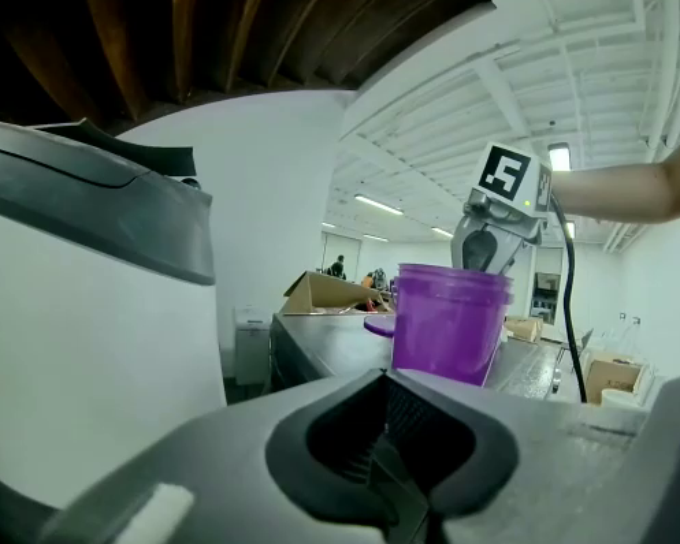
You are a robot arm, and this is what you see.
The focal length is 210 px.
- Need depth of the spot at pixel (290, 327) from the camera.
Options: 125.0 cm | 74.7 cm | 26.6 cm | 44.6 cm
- 44.6 cm
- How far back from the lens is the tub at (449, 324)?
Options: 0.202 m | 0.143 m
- 0.202 m
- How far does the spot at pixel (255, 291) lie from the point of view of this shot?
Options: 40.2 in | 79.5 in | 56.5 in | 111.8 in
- 56.5 in
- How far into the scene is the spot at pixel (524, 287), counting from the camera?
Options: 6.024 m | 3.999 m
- 3.999 m
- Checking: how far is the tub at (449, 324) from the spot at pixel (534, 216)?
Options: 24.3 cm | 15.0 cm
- 15.0 cm
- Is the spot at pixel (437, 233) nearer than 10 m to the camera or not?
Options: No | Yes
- Yes
